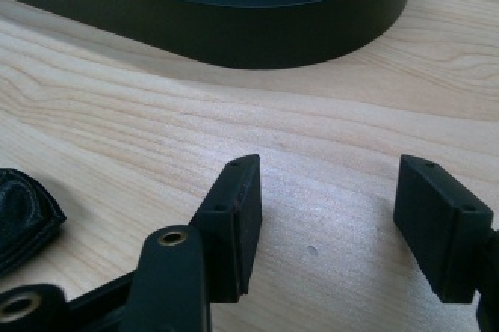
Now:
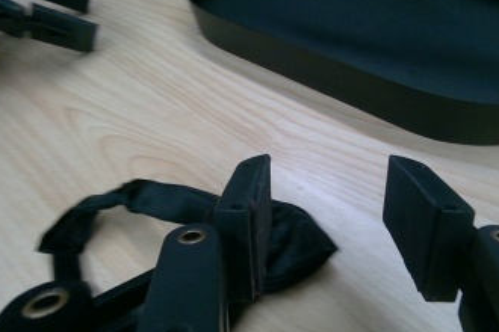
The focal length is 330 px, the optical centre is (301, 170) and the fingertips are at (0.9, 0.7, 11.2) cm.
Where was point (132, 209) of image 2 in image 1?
out of view
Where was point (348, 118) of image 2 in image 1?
[125, 54]
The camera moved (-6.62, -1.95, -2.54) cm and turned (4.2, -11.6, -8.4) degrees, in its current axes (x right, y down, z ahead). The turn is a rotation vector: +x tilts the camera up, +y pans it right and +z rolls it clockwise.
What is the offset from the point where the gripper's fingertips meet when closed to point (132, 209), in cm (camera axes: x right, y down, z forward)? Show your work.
Same point in image 1: out of view, so can't triangulate
Estimated depth: about 15.3 cm
Right of the camera = (x - centre x) * depth / focal length = (132 - 301) * 15.3 / 330 = -7.8 cm
Down from the camera = (y - centre y) * depth / focal length = (209 - 170) * 15.3 / 330 = 1.8 cm
Offset = (right, down, depth) - fingertips = (-7.8, 1.8, 15.3) - (0.9, 0.7, 11.2) = (-8.7, 1.1, 4.1) cm
Is that point where the fingertips would close? no
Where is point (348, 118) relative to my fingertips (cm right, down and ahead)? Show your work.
Same point in image 1: (125, 54)
Lens distortion: small
With the camera's turn undone = (125, 54) rotated by (-4.2, 11.6, 8.4) degrees = (221, 71)
Disparity in x = 221 - 348 = -127 px
Pixels from centre = 221 - 301 = -80 px
Depth = (focal length * move right - pixels from centre * move ahead) / disparity = (330 * (-6.62) - (-80) * (-2.54)) / (-127) = (-2184.6 - 203.2) / (-127) = -2387.8 / (-127) = 18.8 cm
Right of the camera = (x - centre x) * depth / focal length = (348 - 301) * 18.8 / 330 = 2.7 cm
Down from the camera = (y - centre y) * depth / focal length = (118 - 170) * 18.8 / 330 = -3.0 cm
Offset = (right, down, depth) - fingertips = (2.7, -3.0, 18.8) - (0.9, 0.7, 11.2) = (1.8, -3.7, 7.6) cm
Is that point where the fingertips would close? no
